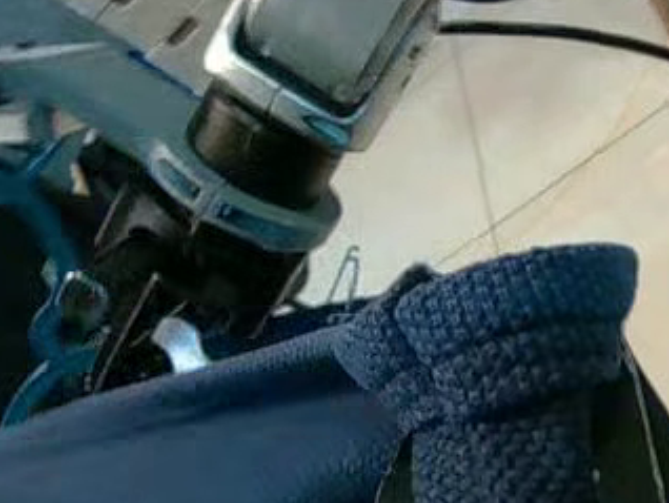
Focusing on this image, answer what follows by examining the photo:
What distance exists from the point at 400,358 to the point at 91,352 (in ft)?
0.80

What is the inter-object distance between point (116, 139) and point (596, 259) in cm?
23.7

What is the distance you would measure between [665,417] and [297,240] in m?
0.21

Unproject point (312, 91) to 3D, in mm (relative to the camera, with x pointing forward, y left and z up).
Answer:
(272, 7, 51)

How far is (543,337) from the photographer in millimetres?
72

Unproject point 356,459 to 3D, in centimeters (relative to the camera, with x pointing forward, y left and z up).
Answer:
(11.7, -0.3, -2.8)

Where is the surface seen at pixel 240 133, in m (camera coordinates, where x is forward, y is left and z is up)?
(0.276, 0.029, 0.038)

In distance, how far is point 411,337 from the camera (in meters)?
0.08

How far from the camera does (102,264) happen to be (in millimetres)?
288

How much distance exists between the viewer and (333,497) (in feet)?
0.37

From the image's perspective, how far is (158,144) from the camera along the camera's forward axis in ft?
0.92

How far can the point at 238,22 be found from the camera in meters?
0.27

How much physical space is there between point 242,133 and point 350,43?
0.04m

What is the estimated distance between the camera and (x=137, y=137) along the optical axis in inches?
11.20

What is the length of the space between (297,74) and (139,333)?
0.10m

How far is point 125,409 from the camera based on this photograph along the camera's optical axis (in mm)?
174

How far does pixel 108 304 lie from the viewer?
0.29m
